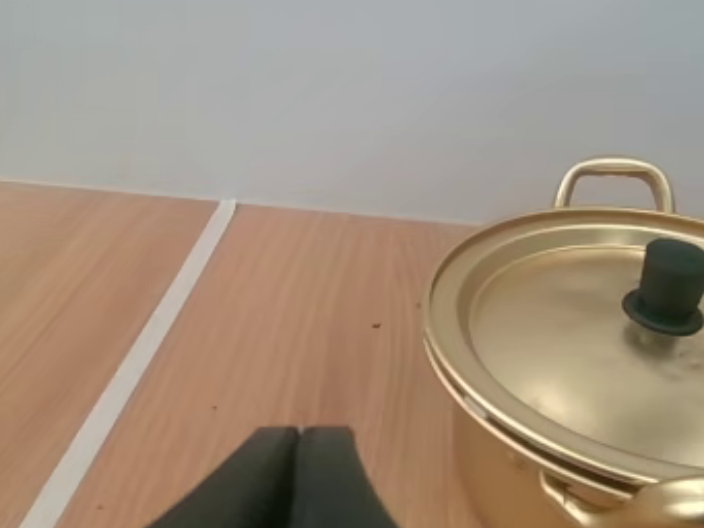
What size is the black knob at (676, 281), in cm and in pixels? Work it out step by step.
Actual size ≈ 3.2 cm
Edges: (655, 330), (692, 245)
Size in the image = √((692 - 655)² + (330 - 245)²) = 93 px
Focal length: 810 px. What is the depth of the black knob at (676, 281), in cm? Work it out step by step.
Depth = focal length × actual size / size in the image = 810 × 3.2 / 93 = 27.9 cm
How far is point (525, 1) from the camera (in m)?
0.422
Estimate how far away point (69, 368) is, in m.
0.357
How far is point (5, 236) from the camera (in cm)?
45.2
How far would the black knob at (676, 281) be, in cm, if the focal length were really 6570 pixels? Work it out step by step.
Depth = focal length × actual size / size in the image = 6570 × 3.2 / 93 = 226.1 cm
